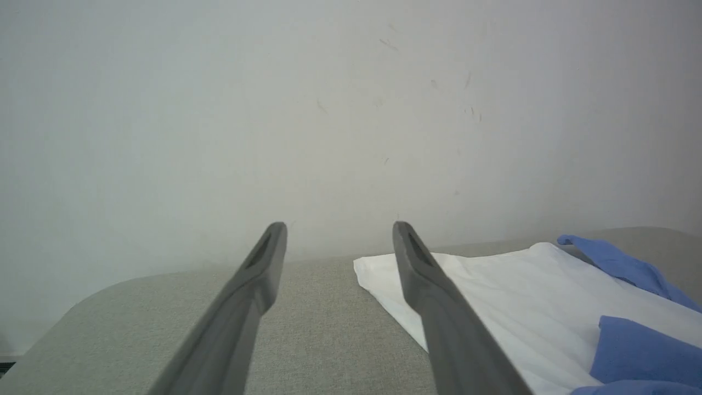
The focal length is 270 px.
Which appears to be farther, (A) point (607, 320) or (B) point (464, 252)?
(B) point (464, 252)

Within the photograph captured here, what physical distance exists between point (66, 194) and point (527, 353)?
754 mm

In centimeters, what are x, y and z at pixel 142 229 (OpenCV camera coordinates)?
(-41.3, 7.8, 53.0)

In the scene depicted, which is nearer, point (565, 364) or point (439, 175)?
point (565, 364)

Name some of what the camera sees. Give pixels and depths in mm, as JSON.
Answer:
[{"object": "garment", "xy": [510, 291], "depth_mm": 332}]

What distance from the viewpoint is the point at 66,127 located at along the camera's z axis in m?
0.438

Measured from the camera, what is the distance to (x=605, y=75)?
49.7 cm

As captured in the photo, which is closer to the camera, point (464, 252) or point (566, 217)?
point (464, 252)

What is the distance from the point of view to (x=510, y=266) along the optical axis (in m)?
0.377

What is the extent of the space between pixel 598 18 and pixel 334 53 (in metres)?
0.476

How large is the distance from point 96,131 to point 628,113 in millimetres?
1023

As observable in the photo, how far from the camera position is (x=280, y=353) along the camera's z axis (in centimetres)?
27.3

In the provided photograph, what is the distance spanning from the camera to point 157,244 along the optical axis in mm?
547

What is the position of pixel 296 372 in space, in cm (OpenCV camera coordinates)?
(-5.0, 17.3, 25.2)

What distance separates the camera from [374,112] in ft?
1.580

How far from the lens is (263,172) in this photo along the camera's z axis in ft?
1.665

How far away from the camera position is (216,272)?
0.429m

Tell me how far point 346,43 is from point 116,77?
373 mm
